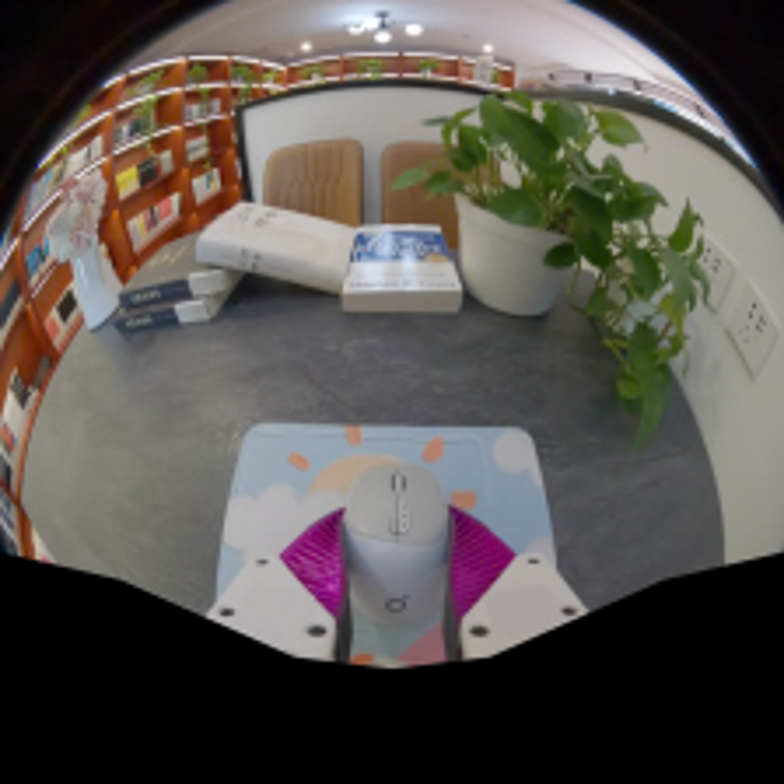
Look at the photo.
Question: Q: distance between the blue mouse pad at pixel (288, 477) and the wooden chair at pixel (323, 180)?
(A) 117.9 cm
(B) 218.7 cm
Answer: A

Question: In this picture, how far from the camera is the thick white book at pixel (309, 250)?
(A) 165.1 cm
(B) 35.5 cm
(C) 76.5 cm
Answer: B

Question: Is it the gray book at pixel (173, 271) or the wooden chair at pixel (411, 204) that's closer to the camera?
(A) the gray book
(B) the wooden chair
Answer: A

